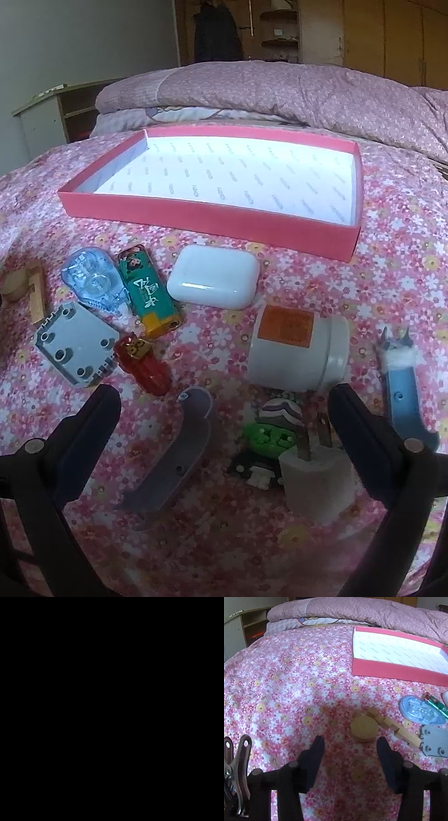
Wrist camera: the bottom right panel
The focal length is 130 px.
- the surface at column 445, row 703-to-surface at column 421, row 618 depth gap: 36.4 cm
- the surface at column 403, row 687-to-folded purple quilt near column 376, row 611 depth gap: 39.8 cm
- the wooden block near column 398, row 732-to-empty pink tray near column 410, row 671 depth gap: 4.2 cm
